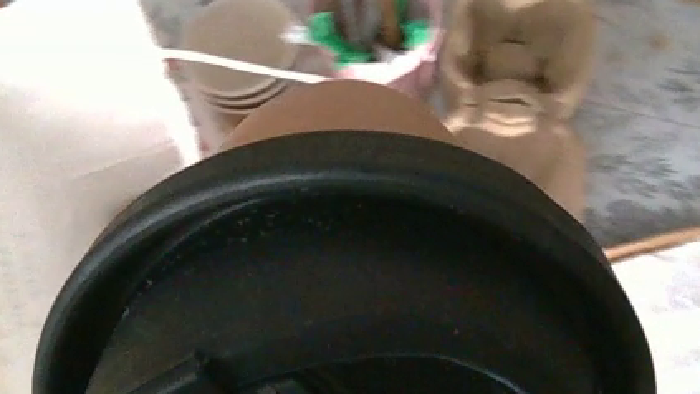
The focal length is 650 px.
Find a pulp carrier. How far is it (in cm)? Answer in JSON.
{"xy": [518, 63], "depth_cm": 50.4}
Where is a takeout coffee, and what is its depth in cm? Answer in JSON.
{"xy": [345, 361], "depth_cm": 6.4}
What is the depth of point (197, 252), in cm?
8.0
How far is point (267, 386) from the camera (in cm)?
6.6
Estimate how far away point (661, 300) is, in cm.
44.3
